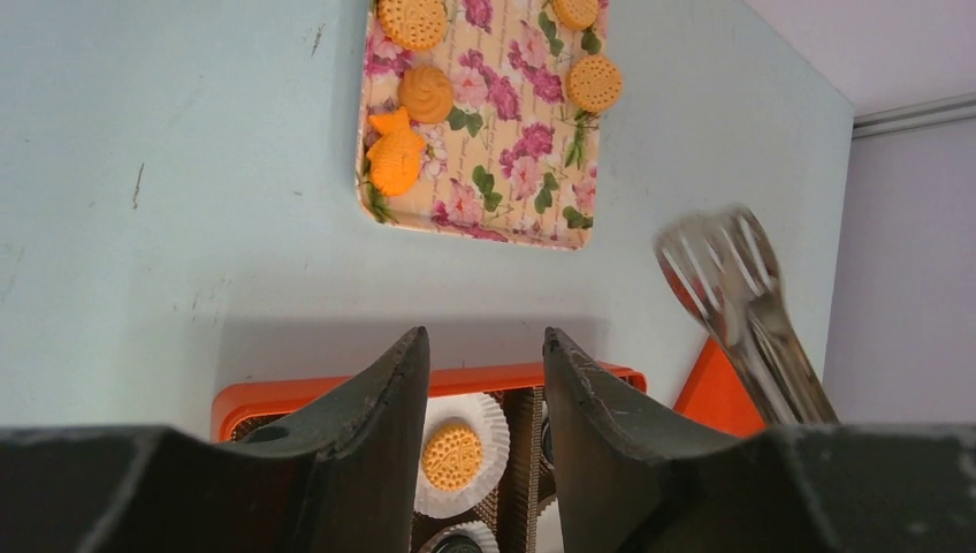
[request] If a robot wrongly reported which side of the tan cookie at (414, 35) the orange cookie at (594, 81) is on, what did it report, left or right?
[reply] Left.
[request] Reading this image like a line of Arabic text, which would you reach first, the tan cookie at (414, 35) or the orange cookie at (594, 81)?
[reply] The orange cookie.
